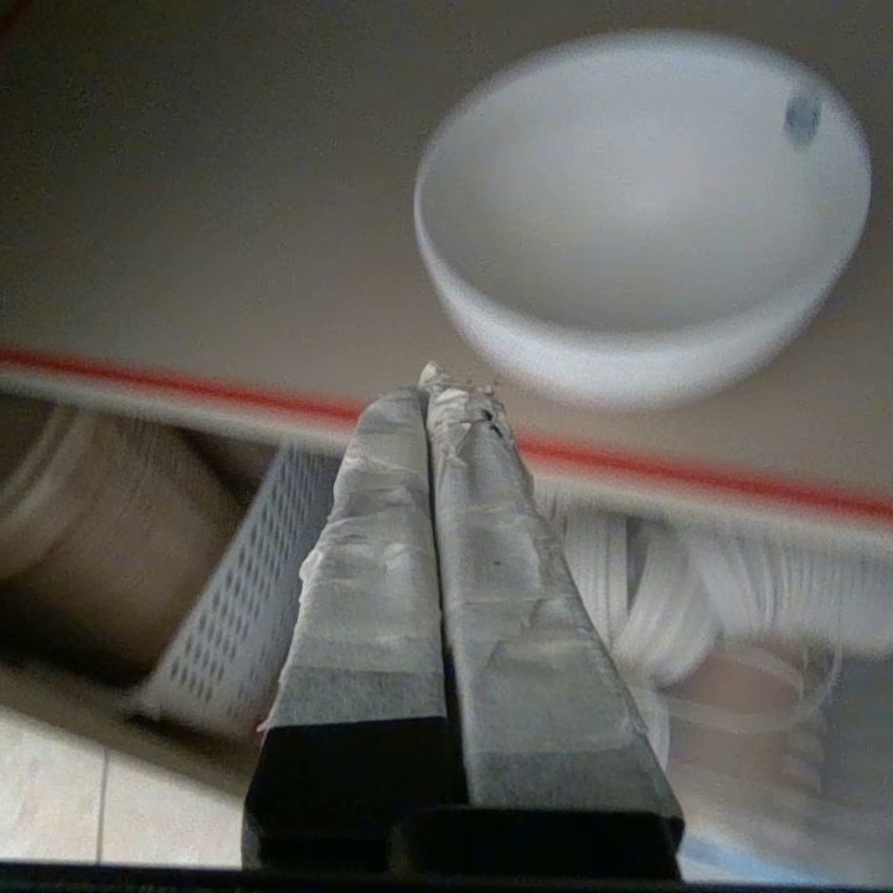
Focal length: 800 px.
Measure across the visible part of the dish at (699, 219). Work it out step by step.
Physical size ≈ 11.6 cm
Endpoints: (416, 229), (867, 214)
Size in pixels = √((867 − 416)² + (229 − 214)²) = 451 px
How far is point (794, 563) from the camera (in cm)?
41.3
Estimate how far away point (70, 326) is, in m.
0.337
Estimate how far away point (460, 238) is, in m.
0.244
